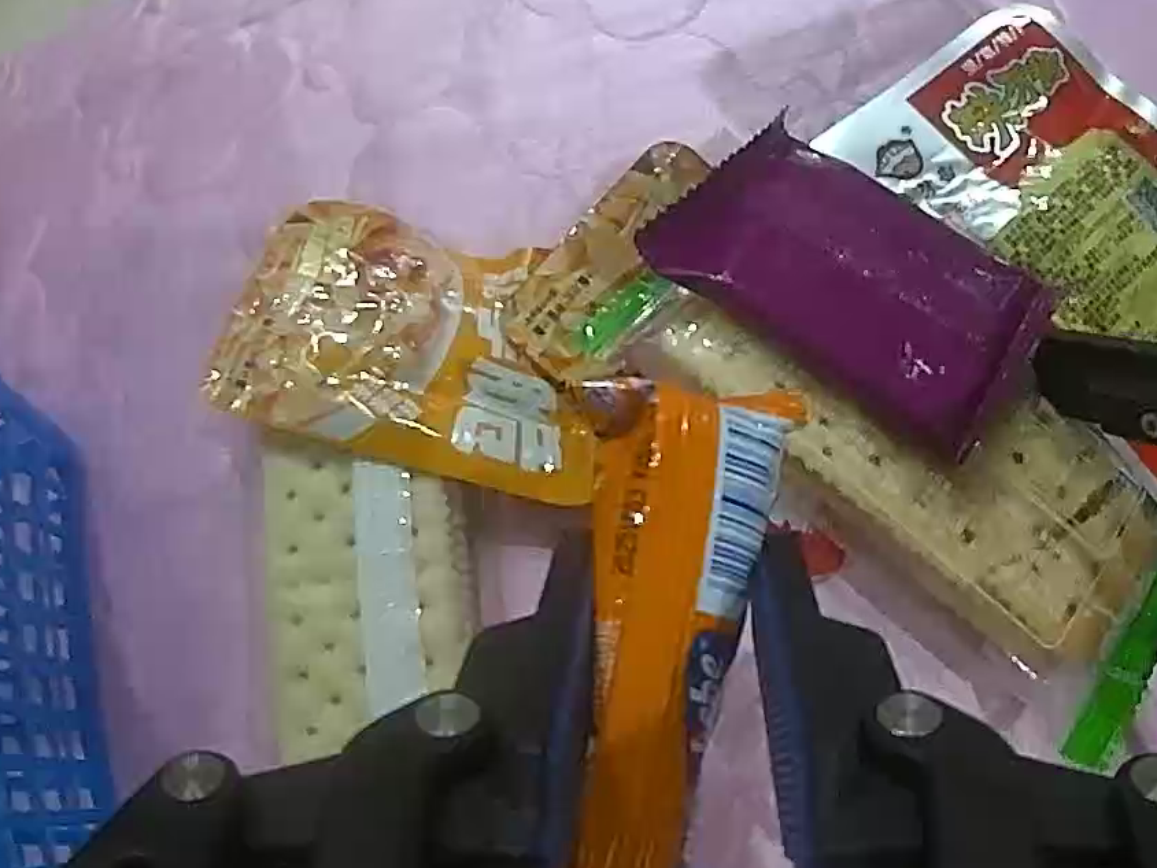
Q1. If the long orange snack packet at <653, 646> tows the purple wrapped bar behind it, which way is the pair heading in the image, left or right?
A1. left

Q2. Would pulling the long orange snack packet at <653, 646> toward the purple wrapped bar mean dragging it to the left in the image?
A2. no

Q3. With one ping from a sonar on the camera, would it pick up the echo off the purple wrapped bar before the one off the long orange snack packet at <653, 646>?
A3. no

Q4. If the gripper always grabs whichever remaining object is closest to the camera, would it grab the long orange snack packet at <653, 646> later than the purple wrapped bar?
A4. no

